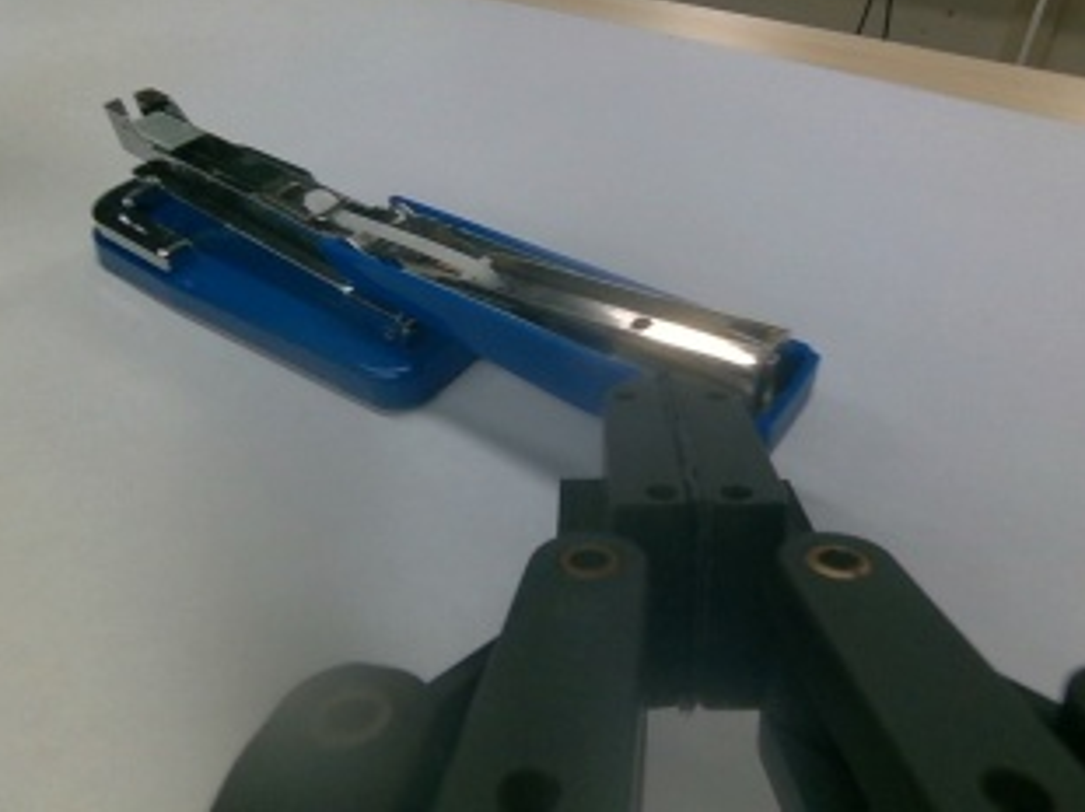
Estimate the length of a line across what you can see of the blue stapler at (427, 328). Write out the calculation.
True size ≈ 4.6 cm
Endpoints: (398, 406), (467, 223)
Apparent size = √((467 - 398)² + (406 - 223)²) = 196 px
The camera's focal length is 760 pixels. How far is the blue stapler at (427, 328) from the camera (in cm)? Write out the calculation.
Depth = focal length × true size / apparent size = 760 × 4.6 / 196 = 17.8 cm
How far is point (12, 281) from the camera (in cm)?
22.3
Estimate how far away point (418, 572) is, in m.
0.15
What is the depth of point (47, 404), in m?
0.19
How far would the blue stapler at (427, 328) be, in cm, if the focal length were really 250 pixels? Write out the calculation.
Depth = focal length × true size / apparent size = 250 × 4.6 / 196 = 5.9 cm
